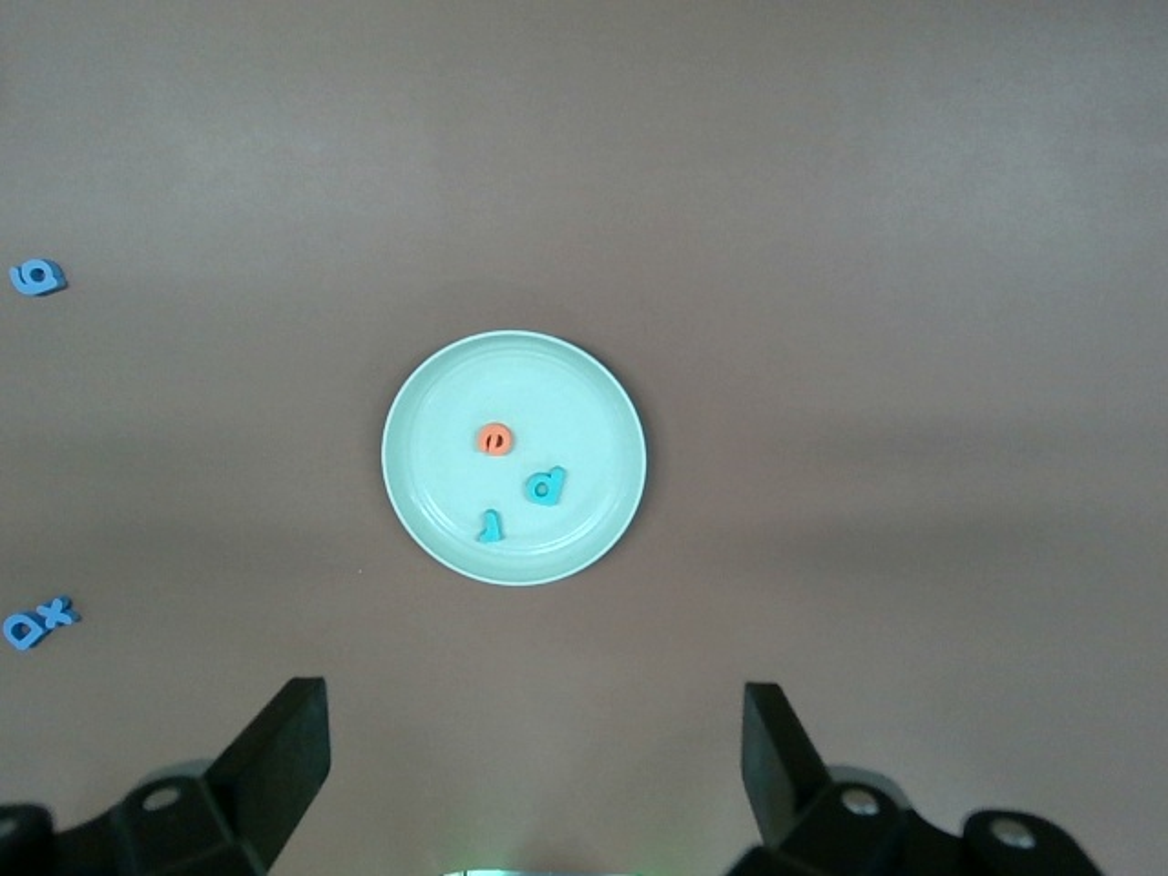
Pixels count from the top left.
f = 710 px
Prompt: How wide is the blue plate from the gripper's point of view? Use centimetres.
Response: 20 cm

Prompt: The blue plate — depth? Use centimetres.
Response: 56 cm

